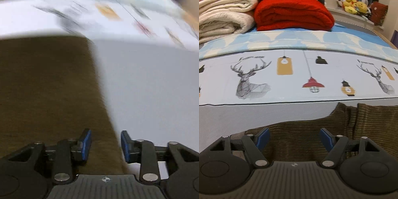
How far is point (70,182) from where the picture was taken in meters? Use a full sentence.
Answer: The distance between the camera and point (70,182) comes out to 0.055 m.
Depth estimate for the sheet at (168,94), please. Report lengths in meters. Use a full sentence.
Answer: The camera is separated from the sheet at (168,94) by 0.286 m.
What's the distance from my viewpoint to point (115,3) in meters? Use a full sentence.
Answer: Measured from the camera, point (115,3) is 0.543 m away.
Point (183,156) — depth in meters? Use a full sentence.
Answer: The z-distance from the camera to point (183,156) is 0.074 m.
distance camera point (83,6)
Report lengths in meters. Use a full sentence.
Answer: Looking through the camera, point (83,6) is about 0.454 m away.
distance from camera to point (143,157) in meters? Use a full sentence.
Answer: The camera depth at point (143,157) is 0.074 m.
